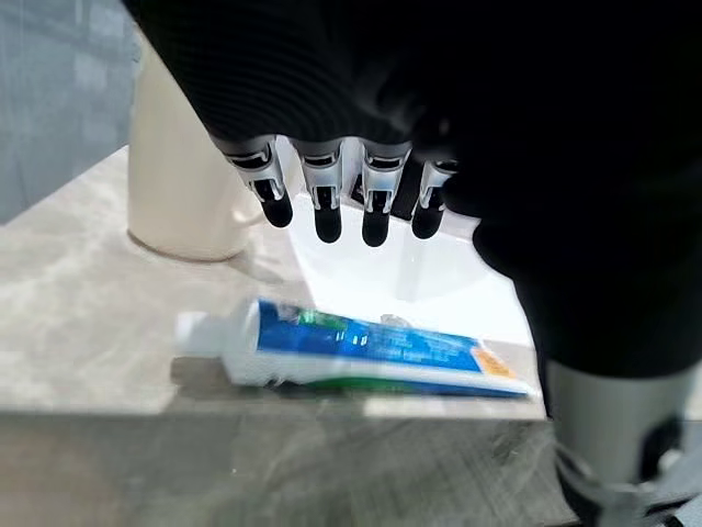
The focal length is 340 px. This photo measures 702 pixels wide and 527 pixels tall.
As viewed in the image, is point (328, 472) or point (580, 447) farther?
point (328, 472)

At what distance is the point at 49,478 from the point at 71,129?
538mm

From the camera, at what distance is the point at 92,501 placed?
0.456 ft

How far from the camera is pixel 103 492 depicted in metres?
0.140

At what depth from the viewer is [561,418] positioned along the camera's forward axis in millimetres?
88

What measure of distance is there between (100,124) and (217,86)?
22.38 inches

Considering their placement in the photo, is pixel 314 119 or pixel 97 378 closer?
pixel 314 119

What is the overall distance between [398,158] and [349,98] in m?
0.060

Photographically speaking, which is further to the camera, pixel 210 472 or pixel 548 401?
pixel 210 472

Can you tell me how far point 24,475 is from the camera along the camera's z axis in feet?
0.420

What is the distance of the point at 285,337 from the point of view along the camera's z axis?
17.1 centimetres

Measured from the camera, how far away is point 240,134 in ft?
0.306

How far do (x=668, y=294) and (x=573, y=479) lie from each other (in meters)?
0.063

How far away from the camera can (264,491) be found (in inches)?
6.35

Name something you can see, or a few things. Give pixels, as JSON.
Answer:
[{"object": "paste", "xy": [361, 350]}]

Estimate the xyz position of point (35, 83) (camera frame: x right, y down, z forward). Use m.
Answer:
(-0.424, -0.264, 0.446)

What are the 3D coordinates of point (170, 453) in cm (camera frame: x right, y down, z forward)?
(-7.9, 7.2, 14.5)

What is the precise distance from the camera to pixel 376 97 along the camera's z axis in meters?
0.062
